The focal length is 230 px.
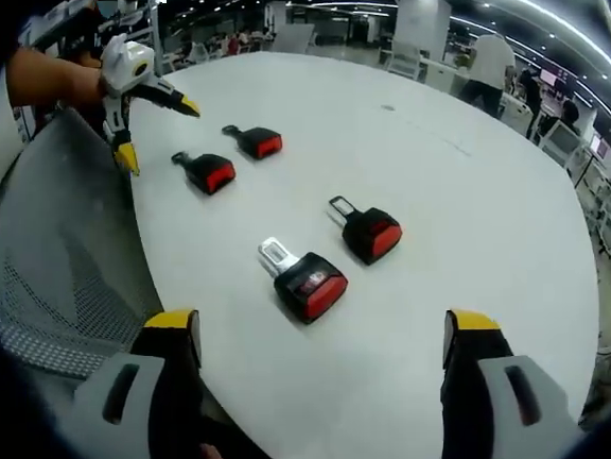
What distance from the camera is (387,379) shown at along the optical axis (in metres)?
0.15

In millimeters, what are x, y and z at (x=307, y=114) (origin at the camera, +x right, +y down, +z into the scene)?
(2, -271, 482)

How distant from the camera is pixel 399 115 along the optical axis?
553 millimetres

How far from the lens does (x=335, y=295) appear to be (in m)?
0.19

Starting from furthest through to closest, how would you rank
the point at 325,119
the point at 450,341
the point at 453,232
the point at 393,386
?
the point at 325,119 > the point at 453,232 > the point at 393,386 > the point at 450,341

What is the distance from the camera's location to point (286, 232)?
25.9 cm

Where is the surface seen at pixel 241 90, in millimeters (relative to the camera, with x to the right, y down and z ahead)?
(-210, -440, 601)

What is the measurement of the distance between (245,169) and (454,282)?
1.101 ft

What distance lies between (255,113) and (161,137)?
23.3cm

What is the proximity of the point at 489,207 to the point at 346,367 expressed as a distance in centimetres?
37.9

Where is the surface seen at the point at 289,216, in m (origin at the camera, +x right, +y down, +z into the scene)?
(-0.020, -0.016, 0.275)

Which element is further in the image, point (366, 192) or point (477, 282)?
point (366, 192)

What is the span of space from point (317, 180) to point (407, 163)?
0.19 metres

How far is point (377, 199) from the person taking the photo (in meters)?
0.31

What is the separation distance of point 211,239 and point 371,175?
25.8 cm

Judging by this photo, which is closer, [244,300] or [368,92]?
[244,300]

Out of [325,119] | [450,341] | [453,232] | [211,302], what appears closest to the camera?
[450,341]

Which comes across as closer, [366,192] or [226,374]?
[226,374]

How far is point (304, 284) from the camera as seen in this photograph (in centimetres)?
18.5

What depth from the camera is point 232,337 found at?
0.18 m

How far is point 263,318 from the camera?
19.0cm

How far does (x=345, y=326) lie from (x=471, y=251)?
0.683 ft

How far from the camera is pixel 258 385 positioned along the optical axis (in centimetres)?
14.9
